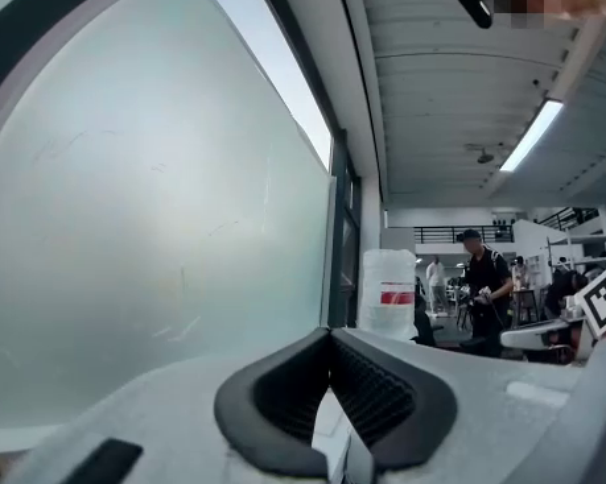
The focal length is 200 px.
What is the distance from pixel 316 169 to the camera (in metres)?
1.40

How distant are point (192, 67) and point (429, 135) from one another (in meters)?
2.67

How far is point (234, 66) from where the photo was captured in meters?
0.59

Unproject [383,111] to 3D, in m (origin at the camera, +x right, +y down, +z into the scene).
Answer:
(0.872, -1.468, 1.846)

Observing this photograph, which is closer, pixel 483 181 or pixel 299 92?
pixel 299 92

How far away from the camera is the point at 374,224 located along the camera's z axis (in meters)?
2.68

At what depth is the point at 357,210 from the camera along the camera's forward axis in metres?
2.74

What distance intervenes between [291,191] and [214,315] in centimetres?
71.5

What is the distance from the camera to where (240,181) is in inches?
27.83

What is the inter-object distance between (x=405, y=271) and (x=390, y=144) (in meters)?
2.20

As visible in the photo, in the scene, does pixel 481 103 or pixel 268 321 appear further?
pixel 481 103

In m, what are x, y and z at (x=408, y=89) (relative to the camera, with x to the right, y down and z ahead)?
(1.005, -1.516, 1.475)

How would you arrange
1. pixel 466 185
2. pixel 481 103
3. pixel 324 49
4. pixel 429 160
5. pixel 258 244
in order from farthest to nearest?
1. pixel 466 185
2. pixel 429 160
3. pixel 481 103
4. pixel 324 49
5. pixel 258 244

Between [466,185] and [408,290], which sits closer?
[408,290]

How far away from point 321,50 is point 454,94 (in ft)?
4.71

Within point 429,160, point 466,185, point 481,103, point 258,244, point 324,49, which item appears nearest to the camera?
point 258,244

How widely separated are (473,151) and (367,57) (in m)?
2.16

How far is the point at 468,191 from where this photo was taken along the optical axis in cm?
316.3

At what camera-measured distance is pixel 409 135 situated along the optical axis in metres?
2.13

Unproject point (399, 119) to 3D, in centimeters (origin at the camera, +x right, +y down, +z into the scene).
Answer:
(109.6, -143.8, 190.6)

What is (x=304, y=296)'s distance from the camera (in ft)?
4.04

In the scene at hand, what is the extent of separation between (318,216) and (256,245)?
744 mm

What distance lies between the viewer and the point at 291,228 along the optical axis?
1074 mm
